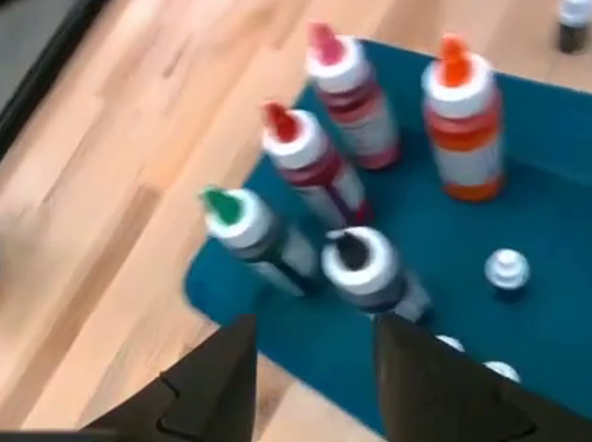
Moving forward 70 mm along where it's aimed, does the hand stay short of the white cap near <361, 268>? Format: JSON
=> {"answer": true}
